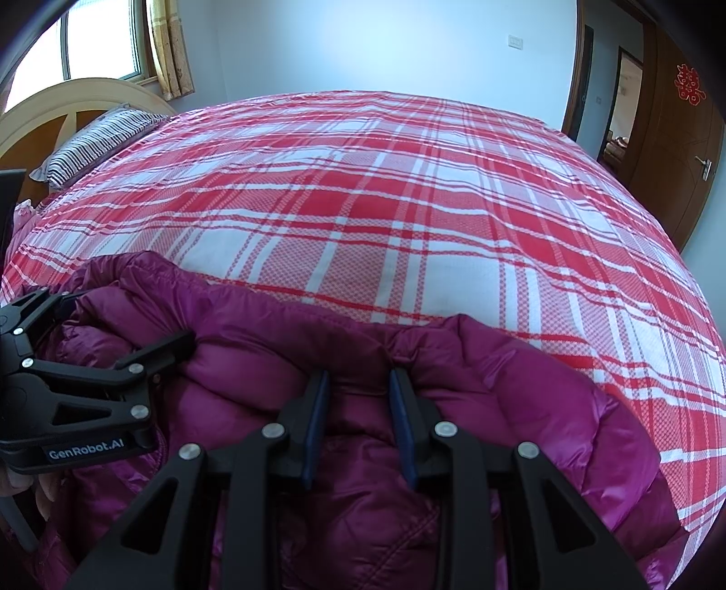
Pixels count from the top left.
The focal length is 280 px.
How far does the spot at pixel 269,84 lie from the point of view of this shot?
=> The spot at pixel 269,84 sits about 1.396 m away.
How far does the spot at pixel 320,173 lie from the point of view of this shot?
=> The spot at pixel 320,173 sits about 0.232 m away.
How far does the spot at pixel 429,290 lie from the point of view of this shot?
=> The spot at pixel 429,290 sits about 0.144 m away.
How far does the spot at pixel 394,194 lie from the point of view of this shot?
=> The spot at pixel 394,194 sits about 0.206 m away.
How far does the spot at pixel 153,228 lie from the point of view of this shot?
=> The spot at pixel 153,228 sits about 0.198 m away.
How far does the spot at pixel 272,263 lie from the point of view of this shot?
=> The spot at pixel 272,263 sits about 0.157 m away.
